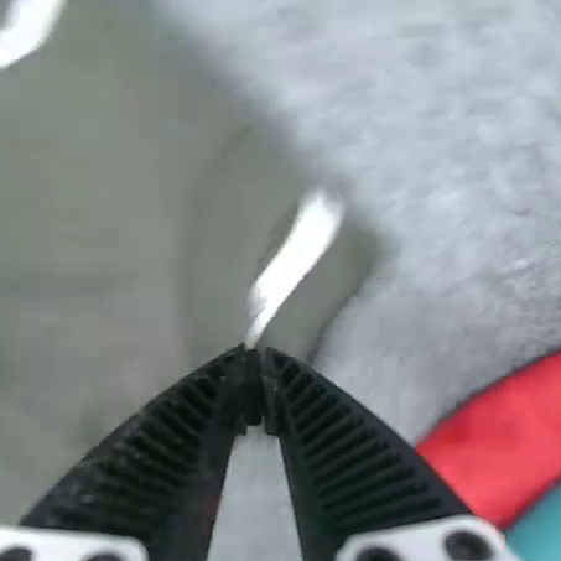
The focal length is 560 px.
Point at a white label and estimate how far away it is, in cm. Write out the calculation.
Location: (296, 263)
Endpoints: (268, 260), (303, 279)
Size in pixels = sqrt((303 - 268)^2 + (279 - 260)^2) = 40 px
Actual size: about 1.2 cm
Depth = focal length * actual size / size in pixels = 560 * 1.2 / 40 = 16.8 cm
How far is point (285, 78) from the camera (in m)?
0.146
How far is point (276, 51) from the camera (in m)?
0.143
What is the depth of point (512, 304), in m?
0.172
